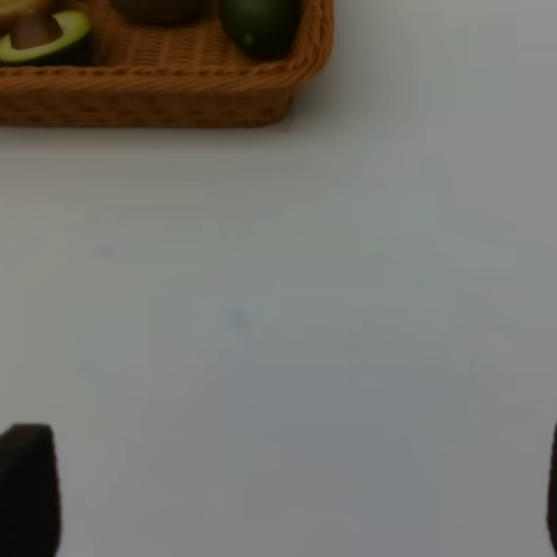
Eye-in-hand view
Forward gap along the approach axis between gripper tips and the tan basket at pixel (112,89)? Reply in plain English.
Ignoring sideways offset, the tan basket at pixel (112,89) is ahead of the fingertips along the approach axis by 363mm.
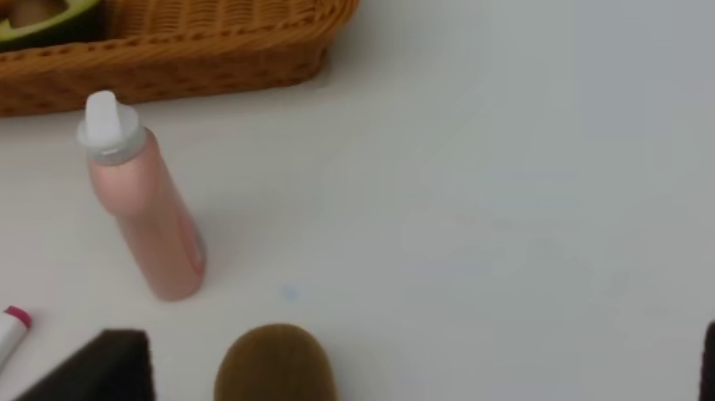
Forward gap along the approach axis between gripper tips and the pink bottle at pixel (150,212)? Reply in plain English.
Ignoring sideways offset, the pink bottle at pixel (150,212) is ahead of the fingertips along the approach axis by 252mm.
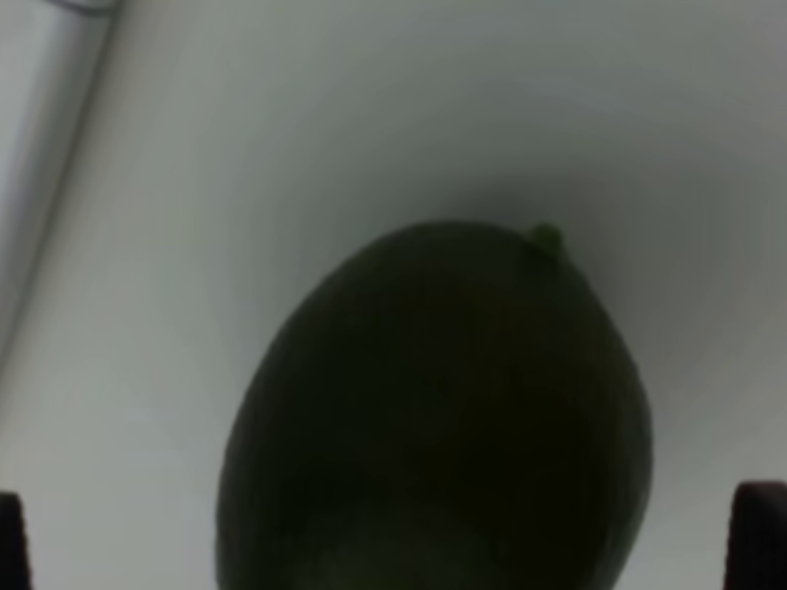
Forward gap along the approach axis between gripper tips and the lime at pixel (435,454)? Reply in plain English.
Ignoring sideways offset, the lime at pixel (435,454) is ahead of the fingertips along the approach axis by 12mm.
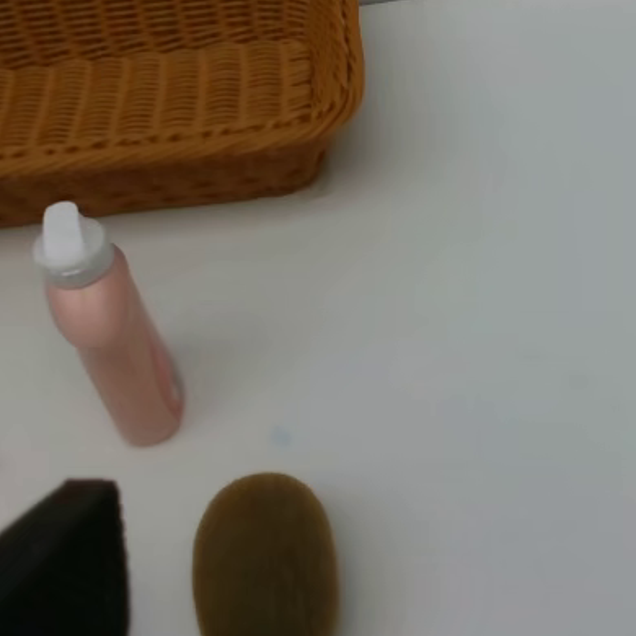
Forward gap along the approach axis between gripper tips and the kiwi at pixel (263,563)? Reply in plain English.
Ignoring sideways offset, the kiwi at pixel (263,563) is ahead of the fingertips along the approach axis by 198mm.
